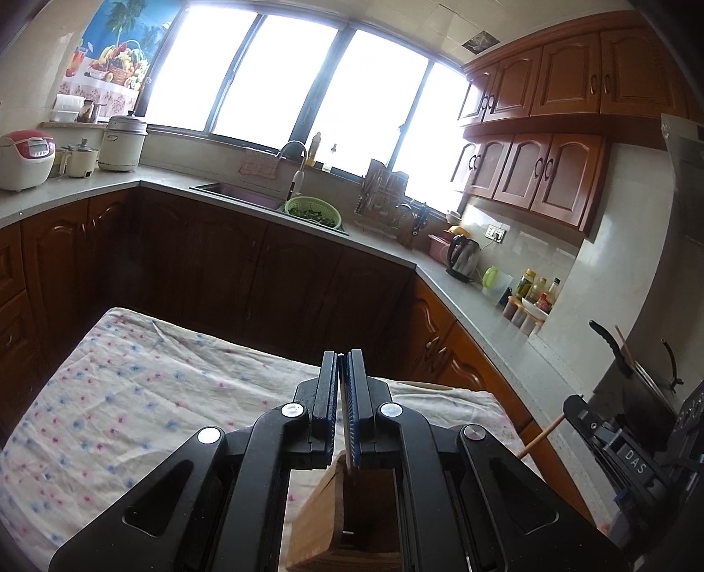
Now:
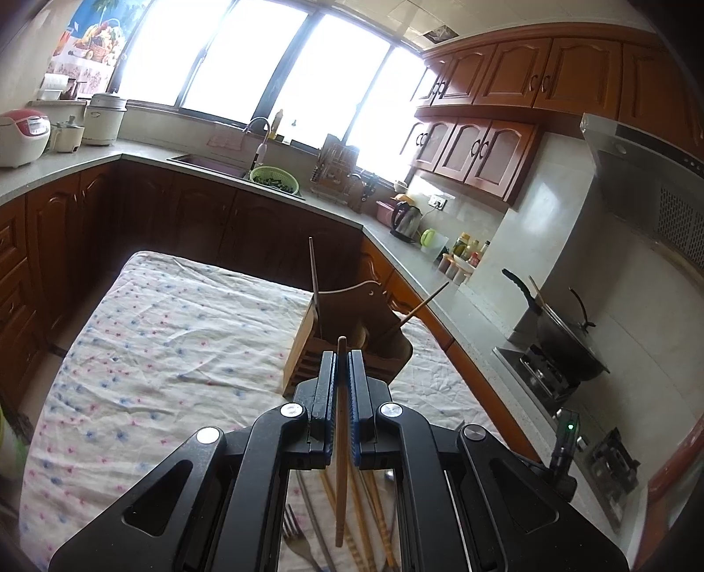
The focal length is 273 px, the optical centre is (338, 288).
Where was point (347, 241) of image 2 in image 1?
[397, 284]
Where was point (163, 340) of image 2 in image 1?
[110, 461]
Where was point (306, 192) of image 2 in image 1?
[350, 226]
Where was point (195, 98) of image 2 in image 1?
[224, 123]
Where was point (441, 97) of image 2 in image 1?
[492, 112]
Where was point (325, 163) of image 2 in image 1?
[370, 191]
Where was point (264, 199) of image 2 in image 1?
[300, 234]
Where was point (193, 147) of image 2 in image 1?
[224, 175]
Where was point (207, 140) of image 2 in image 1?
[238, 167]
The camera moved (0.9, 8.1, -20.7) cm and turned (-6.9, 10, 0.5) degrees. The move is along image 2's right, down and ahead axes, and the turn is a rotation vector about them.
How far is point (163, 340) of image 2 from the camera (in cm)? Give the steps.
In image 1: (110, 461)
Lens distortion: too large to triangulate
Depth by eye ~ 33.8 cm
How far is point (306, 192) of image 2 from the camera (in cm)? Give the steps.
In image 1: (350, 226)
Lens distortion: small
With the camera's turn undone = (350, 226) rotated by (6.9, -10, -0.5) degrees = (301, 190)
Shift in x = 301 - 306 = -5 px, too small to triangulate
Depth by eye ~ 169.3 cm
